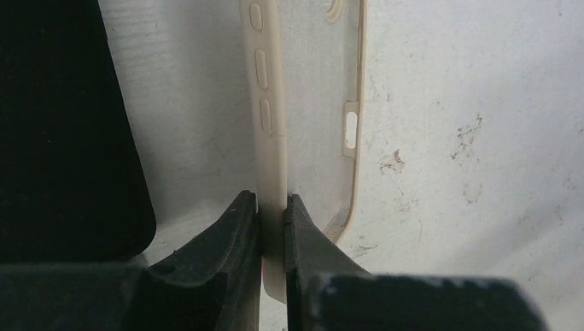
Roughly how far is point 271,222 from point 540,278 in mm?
380

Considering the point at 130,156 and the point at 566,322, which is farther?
the point at 566,322

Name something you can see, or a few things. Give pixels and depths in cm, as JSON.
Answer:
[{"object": "empty beige case", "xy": [271, 77], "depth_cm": 10.2}]

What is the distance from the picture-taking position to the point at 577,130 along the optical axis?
0.34 m

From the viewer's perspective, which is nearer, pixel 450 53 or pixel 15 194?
pixel 15 194

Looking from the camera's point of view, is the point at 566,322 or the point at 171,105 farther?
the point at 566,322

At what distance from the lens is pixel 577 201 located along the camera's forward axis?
381 millimetres

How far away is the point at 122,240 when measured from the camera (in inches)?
6.08

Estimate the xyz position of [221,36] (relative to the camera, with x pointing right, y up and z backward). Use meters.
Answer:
(-0.030, 0.056, -0.158)

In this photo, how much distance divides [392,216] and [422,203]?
0.091 feet

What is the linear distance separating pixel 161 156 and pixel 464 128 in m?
0.20

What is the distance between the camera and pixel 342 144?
0.19m

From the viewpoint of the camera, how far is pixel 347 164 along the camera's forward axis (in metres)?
0.20

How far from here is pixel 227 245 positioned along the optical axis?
91mm

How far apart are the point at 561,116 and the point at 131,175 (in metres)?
0.35

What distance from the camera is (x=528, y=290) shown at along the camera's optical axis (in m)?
0.38

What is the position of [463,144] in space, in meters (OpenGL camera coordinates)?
(0.121, 0.015, -0.262)

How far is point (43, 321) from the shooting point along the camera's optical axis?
3.1 cm
